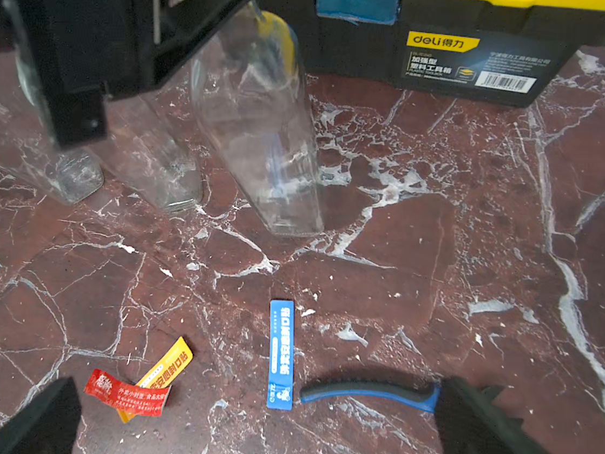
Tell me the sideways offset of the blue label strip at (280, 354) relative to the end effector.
Probably 0.021 m right.
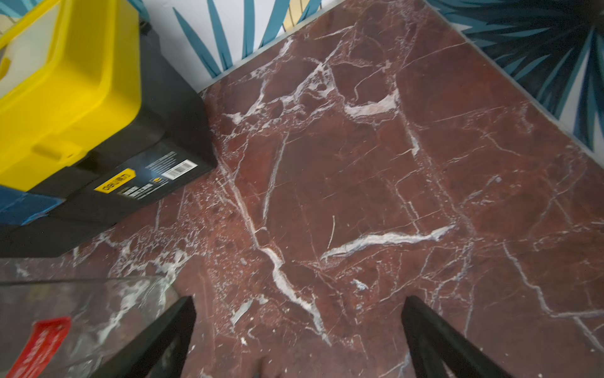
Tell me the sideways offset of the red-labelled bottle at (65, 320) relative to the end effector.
Probably 0.183 m left.
